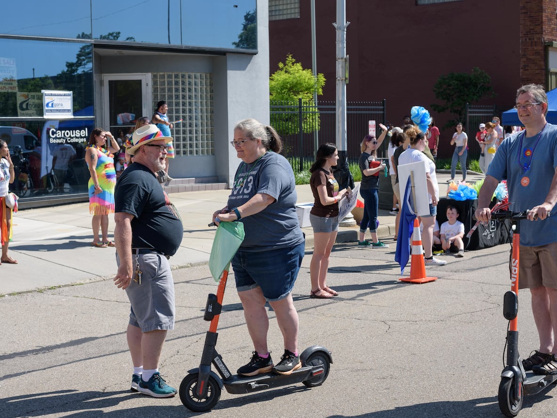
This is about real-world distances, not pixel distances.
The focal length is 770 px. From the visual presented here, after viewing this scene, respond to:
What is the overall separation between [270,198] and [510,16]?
84.7 ft

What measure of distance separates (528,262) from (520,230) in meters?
0.27

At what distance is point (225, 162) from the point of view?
62.7ft

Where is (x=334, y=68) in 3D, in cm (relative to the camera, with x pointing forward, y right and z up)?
(3394, 246, 621)

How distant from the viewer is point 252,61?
759 inches

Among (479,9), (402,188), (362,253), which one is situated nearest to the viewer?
(402,188)

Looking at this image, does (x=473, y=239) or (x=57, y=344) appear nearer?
(x=57, y=344)

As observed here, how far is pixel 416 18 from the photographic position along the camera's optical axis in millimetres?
31353

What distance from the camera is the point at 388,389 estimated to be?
5.28 metres

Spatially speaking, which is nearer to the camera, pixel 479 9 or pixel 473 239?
pixel 473 239

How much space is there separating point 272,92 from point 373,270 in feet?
69.3

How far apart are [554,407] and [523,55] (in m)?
25.1

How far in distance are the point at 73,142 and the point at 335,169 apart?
752 centimetres

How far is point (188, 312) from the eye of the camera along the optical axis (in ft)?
26.0

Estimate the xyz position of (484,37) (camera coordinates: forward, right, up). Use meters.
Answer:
(29.37, 7.88, 6.55)

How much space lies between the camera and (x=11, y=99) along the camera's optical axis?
1537 centimetres

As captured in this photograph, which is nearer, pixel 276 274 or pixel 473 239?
pixel 276 274

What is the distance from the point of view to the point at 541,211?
4.69 m

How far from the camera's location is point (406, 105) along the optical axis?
31.7 m

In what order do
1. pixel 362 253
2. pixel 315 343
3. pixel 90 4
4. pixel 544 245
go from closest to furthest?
pixel 544 245, pixel 315 343, pixel 362 253, pixel 90 4

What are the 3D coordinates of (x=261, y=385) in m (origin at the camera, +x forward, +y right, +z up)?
(5.14, -0.11, -1.18)

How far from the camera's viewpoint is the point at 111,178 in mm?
11645

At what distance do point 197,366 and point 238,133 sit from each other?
6.47ft
